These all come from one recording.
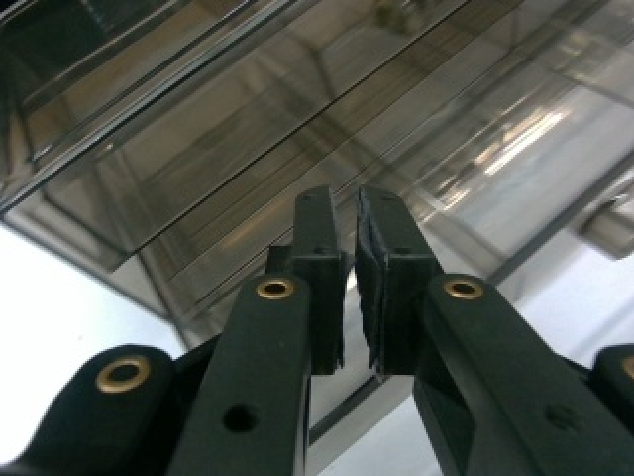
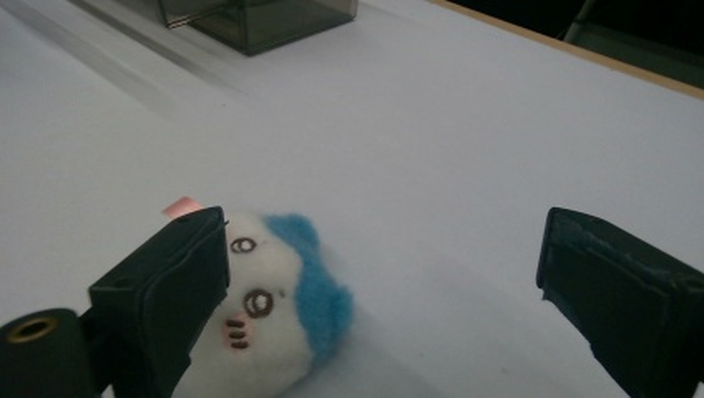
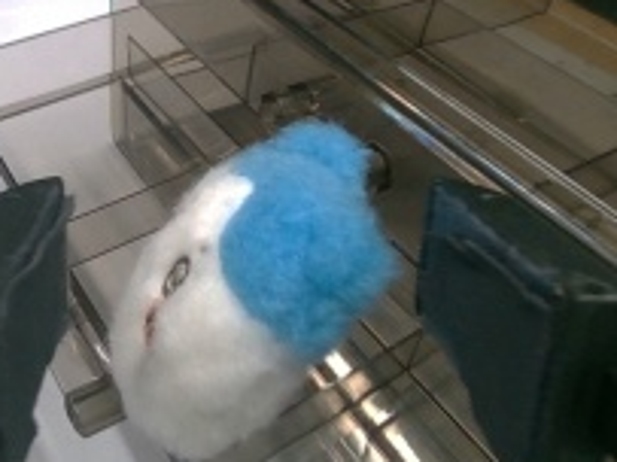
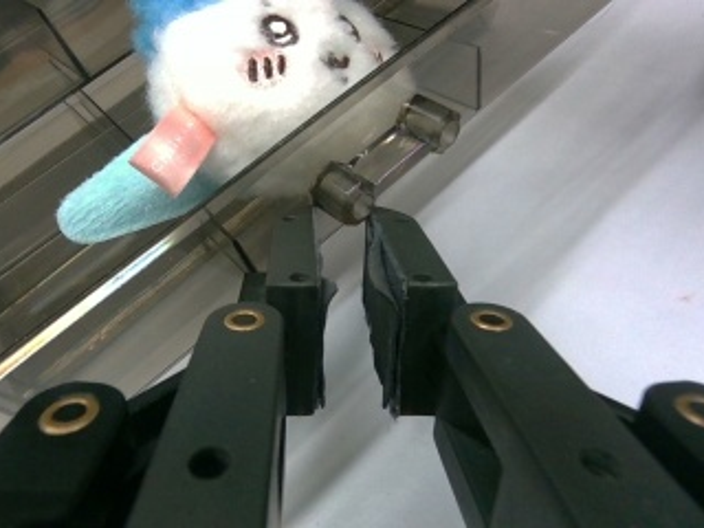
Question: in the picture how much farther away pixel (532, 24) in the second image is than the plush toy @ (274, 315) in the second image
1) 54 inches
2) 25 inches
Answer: 1

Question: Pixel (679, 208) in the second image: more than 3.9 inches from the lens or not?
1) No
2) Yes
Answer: 2

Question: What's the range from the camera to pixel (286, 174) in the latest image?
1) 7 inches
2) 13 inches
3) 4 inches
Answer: 3

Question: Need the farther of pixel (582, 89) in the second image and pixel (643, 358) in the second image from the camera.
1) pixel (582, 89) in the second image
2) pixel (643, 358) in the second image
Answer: 1

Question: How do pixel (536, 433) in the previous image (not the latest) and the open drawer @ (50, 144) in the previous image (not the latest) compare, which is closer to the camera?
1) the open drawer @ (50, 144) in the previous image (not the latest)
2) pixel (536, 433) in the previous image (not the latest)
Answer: 2

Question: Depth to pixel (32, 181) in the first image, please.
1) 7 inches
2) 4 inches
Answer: 2

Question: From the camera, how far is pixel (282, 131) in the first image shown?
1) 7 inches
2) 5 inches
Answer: 2

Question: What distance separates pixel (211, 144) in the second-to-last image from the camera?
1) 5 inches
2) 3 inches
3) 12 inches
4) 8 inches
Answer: 4

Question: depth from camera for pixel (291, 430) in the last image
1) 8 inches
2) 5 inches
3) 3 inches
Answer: 2

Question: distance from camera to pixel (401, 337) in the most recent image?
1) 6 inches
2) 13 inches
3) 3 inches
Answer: 3

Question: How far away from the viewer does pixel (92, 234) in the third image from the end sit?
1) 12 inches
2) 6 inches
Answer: 2

